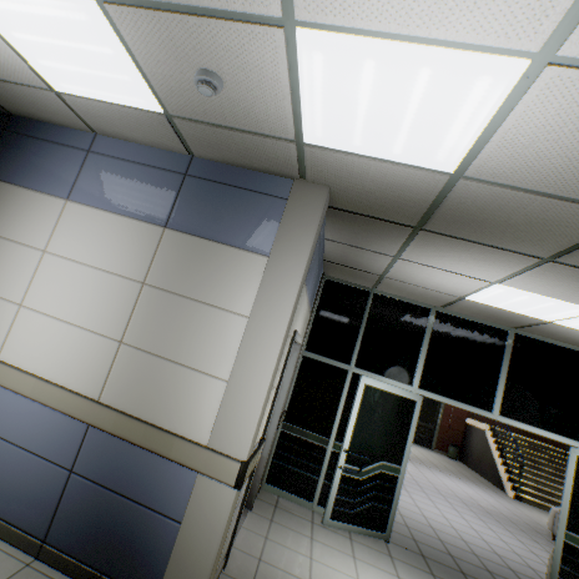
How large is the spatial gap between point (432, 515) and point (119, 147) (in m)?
8.15

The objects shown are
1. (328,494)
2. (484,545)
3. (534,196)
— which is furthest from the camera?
(484,545)

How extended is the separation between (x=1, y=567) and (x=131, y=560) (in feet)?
2.80

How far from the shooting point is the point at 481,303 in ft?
17.6

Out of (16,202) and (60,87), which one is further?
(16,202)

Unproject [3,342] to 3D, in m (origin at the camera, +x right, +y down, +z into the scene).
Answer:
(-2.42, 0.44, 3.17)

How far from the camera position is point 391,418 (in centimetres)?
595

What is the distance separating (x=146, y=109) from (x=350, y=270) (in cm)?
364

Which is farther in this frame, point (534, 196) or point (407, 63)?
point (534, 196)

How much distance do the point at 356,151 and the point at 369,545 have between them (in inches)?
199

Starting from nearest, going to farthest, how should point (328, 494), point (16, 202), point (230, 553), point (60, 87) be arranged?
point (60, 87) < point (16, 202) < point (230, 553) < point (328, 494)

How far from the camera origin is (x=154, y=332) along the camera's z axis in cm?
310

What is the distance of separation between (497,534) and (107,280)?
8741 millimetres

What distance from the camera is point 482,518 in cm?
921

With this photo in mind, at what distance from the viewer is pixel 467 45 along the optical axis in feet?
5.19

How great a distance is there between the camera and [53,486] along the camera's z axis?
9.70 feet

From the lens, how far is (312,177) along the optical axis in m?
3.11

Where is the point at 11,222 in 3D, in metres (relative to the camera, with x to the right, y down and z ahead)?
(-2.54, -0.61, 3.36)

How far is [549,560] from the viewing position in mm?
6019

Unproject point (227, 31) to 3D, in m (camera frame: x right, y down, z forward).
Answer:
(-0.30, -1.23, 1.79)

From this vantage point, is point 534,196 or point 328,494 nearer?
point 534,196

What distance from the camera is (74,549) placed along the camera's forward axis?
287 centimetres

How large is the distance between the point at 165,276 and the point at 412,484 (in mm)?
9038
